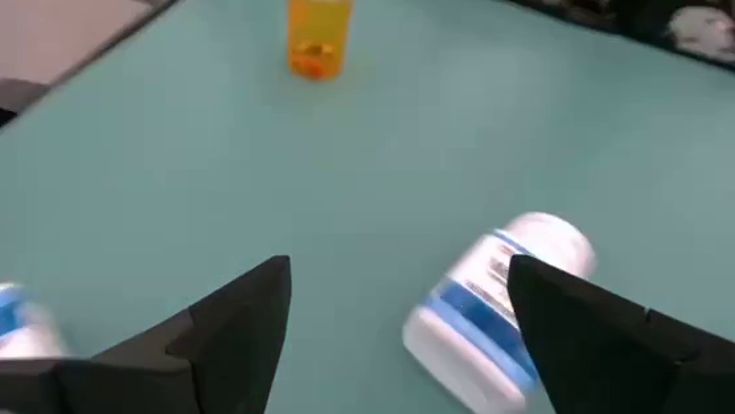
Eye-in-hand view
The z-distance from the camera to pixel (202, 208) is 212 millimeters.
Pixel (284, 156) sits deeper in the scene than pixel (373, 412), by 72 millimeters.
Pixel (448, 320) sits 163 millimeters from the camera.
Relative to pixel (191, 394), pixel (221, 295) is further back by 22 millimeters.
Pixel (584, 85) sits 333 millimeters from the camera.
